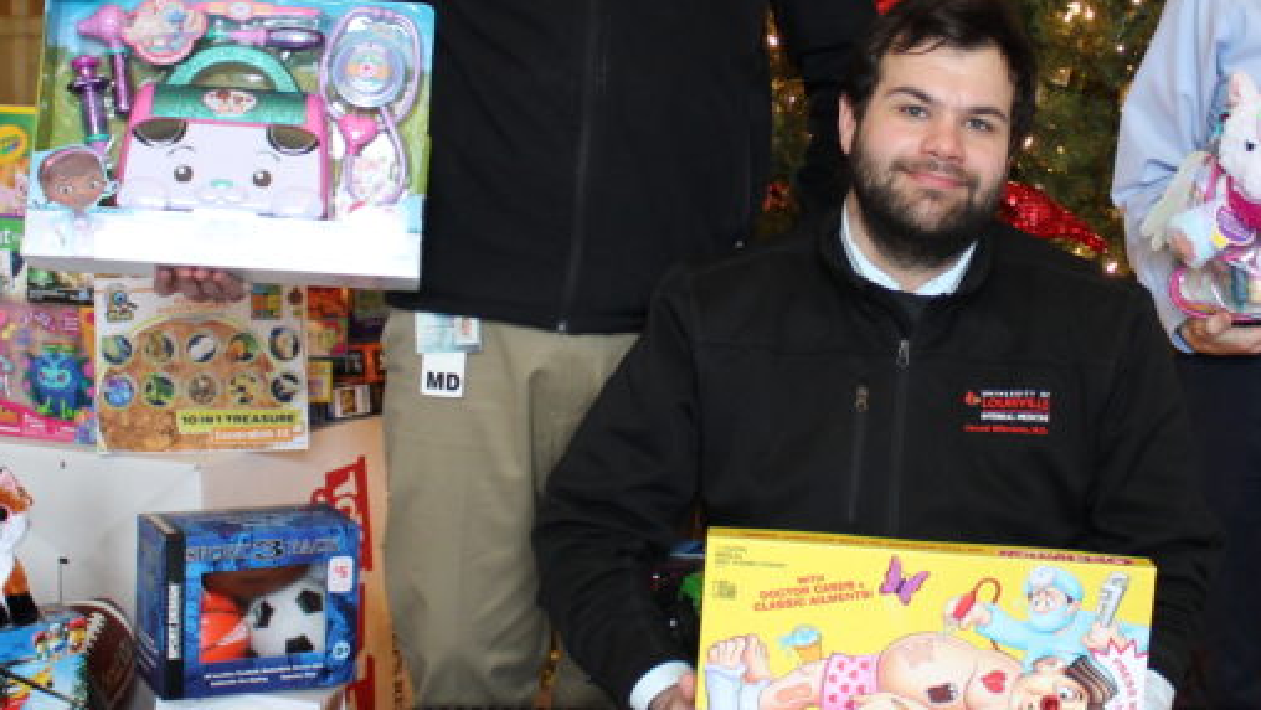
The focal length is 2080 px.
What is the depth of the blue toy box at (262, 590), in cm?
312.3
